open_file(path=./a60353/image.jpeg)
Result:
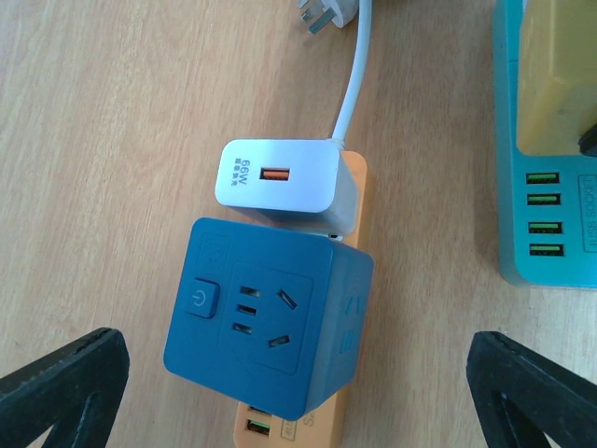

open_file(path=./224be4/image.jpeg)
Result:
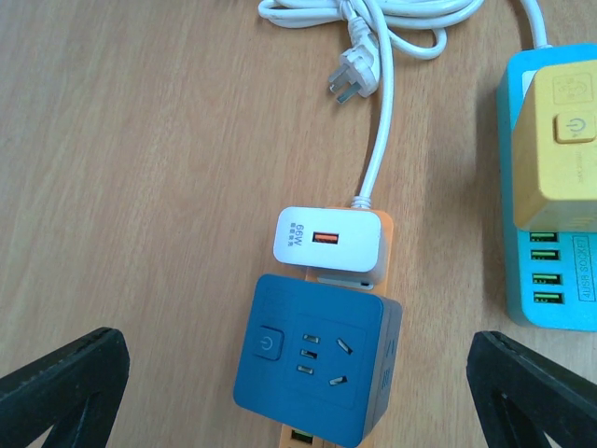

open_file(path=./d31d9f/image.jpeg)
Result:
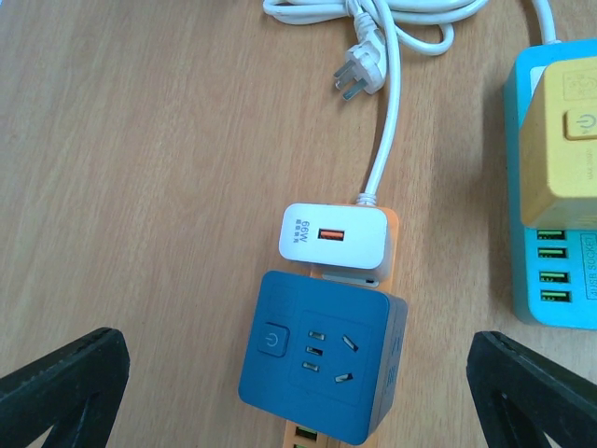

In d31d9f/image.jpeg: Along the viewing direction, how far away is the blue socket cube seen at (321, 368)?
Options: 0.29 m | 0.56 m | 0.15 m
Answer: 0.15 m
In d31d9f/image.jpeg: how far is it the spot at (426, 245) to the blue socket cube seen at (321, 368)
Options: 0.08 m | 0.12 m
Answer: 0.12 m
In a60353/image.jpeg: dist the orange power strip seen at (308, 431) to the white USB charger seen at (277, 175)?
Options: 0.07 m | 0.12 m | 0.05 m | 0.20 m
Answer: 0.12 m
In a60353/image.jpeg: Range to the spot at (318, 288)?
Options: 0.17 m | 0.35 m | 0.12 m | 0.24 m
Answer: 0.12 m
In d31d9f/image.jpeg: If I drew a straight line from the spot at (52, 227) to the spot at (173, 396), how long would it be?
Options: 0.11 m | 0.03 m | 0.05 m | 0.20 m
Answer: 0.20 m
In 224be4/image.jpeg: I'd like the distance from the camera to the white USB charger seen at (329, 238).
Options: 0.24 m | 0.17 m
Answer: 0.17 m
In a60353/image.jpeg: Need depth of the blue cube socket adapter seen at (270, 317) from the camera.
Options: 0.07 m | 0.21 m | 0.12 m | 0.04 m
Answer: 0.12 m
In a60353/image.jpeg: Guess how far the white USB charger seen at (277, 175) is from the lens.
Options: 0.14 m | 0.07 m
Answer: 0.14 m
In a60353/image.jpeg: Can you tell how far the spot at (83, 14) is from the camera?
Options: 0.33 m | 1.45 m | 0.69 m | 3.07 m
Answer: 0.33 m
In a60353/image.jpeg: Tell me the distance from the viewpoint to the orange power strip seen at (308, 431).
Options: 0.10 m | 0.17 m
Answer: 0.17 m
